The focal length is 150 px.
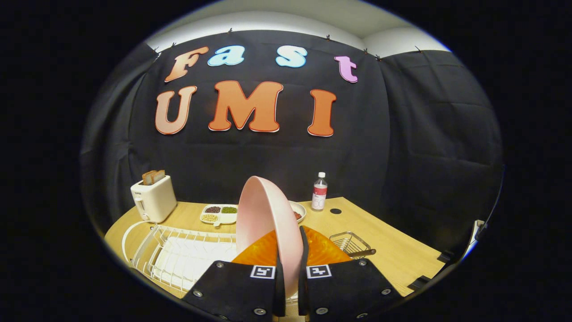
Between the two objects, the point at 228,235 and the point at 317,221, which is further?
the point at 317,221

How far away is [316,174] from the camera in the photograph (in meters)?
0.762

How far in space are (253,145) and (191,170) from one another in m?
0.355

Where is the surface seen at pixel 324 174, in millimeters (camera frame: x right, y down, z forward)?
(150, 34, 587)

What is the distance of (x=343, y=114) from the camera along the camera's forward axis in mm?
731

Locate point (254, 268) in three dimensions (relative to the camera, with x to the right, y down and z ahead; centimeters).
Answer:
(-2.0, 6.7, 6.3)

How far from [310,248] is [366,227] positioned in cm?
46.9

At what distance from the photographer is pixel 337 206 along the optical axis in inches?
25.38

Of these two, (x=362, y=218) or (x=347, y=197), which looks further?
(x=347, y=197)

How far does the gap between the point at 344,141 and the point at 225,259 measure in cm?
80.4

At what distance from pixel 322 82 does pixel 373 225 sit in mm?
837

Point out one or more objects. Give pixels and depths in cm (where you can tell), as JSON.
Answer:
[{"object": "white wire dish rack", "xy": [174, 252]}, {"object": "pink plate", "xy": [263, 214]}, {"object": "bowl", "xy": [298, 211], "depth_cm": 56.7}, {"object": "clear bottle", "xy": [319, 192]}, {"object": "white toaster", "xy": [154, 199]}, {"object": "small wire basket", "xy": [351, 243]}]

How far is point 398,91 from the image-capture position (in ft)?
2.148

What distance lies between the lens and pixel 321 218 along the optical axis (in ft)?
1.763

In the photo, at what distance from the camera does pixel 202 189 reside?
64.8cm

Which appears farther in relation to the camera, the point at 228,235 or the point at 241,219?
the point at 228,235

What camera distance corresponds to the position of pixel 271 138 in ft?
2.226

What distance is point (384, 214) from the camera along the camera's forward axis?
0.829 m
